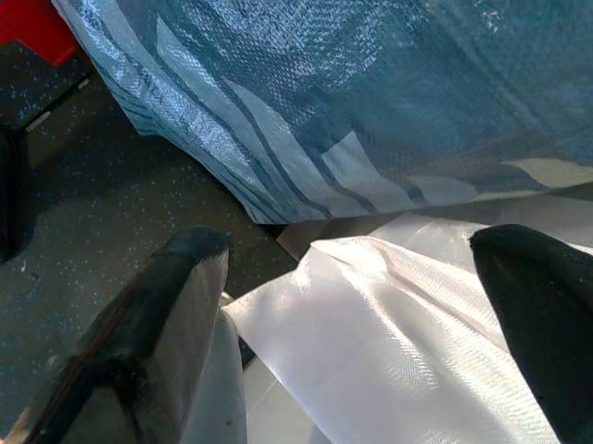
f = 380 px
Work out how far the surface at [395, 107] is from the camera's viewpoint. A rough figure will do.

7 inches

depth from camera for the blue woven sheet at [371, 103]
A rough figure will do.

7 inches

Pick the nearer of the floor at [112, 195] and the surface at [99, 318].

the surface at [99, 318]

